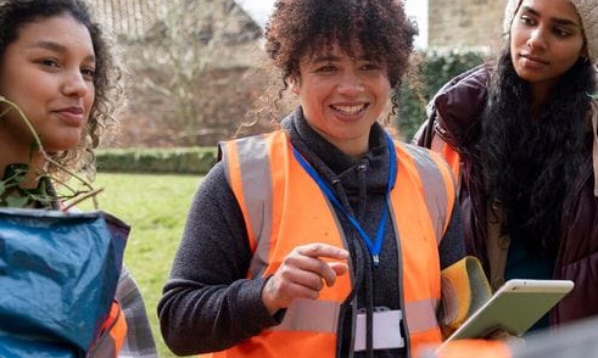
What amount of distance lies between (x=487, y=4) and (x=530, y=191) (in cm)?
2046

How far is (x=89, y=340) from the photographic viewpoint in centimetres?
181

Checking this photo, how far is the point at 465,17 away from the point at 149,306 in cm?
1639

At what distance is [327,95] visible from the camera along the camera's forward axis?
2.58 meters

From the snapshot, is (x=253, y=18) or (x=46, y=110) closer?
(x=46, y=110)

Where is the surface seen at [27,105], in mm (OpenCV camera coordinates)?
(-649, -178, 2285)

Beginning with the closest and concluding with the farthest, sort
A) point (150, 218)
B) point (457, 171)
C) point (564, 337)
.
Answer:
1. point (564, 337)
2. point (457, 171)
3. point (150, 218)

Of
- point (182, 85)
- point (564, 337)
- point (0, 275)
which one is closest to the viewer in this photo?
point (564, 337)

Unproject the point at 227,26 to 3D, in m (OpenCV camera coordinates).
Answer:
(-1.99, -4.29, 26.07)

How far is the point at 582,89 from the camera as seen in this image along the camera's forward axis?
9.72 ft

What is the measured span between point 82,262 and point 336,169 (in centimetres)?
95

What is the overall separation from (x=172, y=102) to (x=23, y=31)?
24233 millimetres

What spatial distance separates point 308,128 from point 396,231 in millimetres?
391

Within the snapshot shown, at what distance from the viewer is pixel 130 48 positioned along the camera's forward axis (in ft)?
80.5

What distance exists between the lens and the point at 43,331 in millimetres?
1701

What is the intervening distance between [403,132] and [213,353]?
1039cm

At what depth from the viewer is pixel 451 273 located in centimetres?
254

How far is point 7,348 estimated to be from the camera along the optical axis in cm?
167

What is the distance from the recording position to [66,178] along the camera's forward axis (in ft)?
7.84

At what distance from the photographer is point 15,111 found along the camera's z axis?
7.49ft

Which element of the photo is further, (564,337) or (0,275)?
(0,275)

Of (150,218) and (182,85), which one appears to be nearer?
(150,218)

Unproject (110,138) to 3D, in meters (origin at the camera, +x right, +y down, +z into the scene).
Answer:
(-0.56, -0.12, 2.82)
